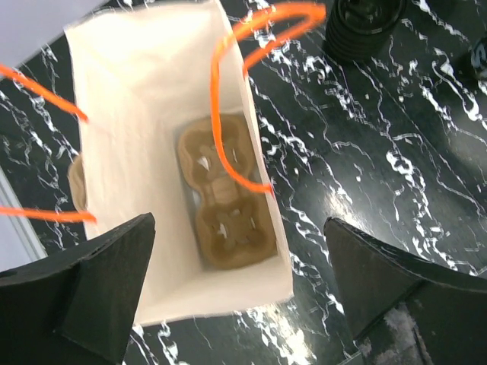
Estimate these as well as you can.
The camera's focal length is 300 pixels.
> To tow the orange handle located at (84,216) closer to the centre of the photo, which side of it should the rope be tied to, left or right?
right
> As the wrist camera sees it, which direction, right or left, brings the gripper toward contact with the orange handle located at (84,216)?
left
